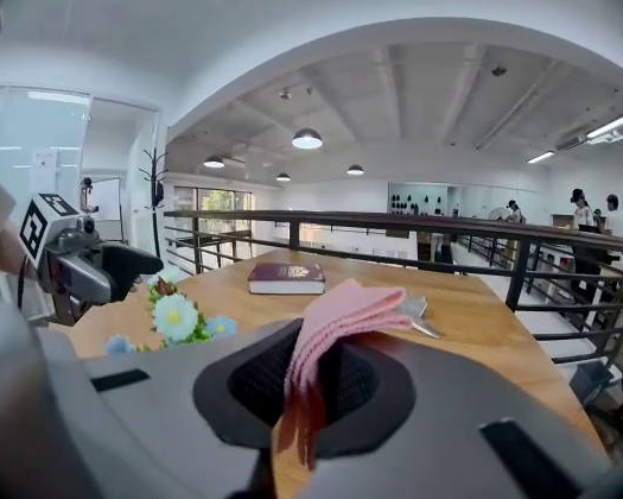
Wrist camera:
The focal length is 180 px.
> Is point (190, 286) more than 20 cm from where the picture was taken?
Yes
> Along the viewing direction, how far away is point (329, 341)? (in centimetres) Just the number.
7.8
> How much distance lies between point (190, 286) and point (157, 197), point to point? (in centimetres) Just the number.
194.5
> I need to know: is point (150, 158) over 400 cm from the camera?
No
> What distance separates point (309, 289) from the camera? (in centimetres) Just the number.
50.4
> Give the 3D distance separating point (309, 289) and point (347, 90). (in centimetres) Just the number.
407.1
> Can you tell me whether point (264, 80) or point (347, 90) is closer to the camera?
point (264, 80)
